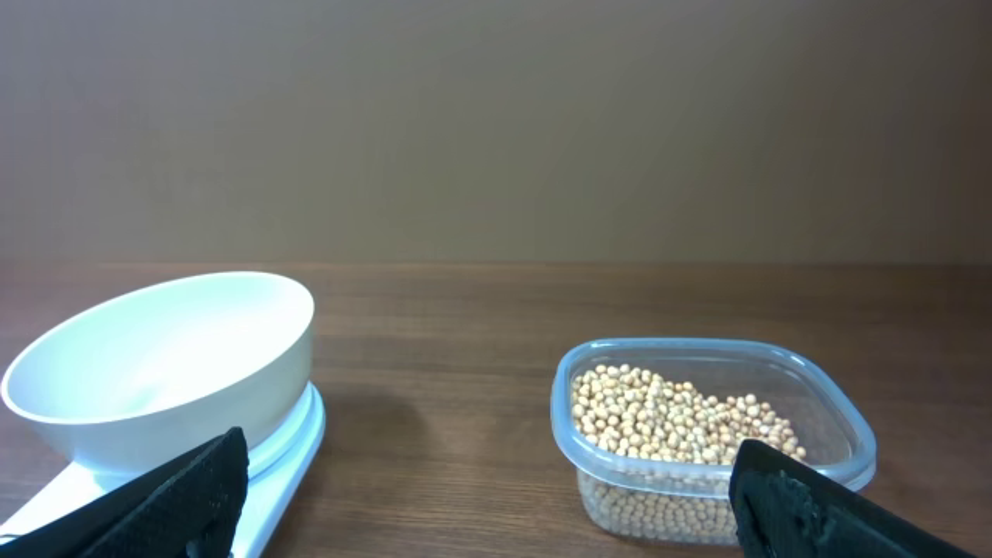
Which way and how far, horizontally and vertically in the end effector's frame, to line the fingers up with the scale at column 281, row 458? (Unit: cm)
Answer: You'd move 13.2 centimeters to the left and 16.2 centimeters down.
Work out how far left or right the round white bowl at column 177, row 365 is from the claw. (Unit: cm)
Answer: Best guess: 23.3 centimeters to the left.
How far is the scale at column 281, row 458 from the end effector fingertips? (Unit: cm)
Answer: 26.7 centimeters from the fingertips.
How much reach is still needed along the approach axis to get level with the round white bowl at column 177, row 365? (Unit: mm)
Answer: The round white bowl at column 177, row 365 is 235 millimeters ahead.
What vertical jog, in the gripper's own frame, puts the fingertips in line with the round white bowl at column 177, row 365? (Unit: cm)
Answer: It's 14.0 centimeters down in the gripper's frame.
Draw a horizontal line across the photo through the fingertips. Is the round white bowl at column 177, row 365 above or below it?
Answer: The round white bowl at column 177, row 365 appears above the fingertips in the photo.
